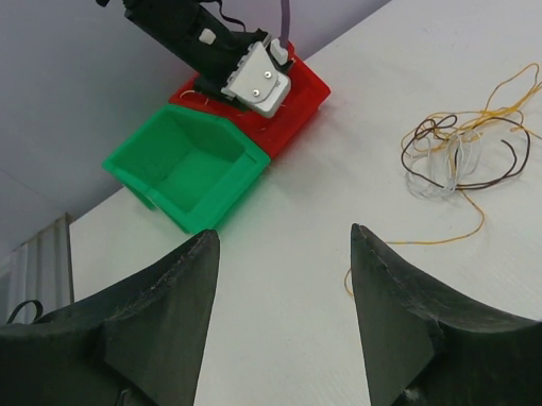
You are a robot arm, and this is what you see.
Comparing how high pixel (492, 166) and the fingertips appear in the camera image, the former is higher.
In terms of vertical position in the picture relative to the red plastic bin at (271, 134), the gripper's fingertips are further down.
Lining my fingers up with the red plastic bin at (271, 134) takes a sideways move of 2.5 cm to the left.
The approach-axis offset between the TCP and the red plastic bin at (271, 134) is 27.7 cm.
